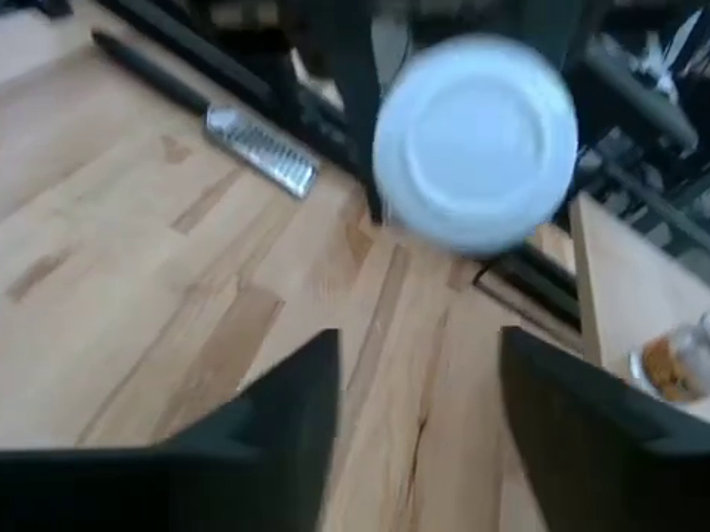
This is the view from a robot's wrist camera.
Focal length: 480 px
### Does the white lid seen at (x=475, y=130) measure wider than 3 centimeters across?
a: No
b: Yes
b

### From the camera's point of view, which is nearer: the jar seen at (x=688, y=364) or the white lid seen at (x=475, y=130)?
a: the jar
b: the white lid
b

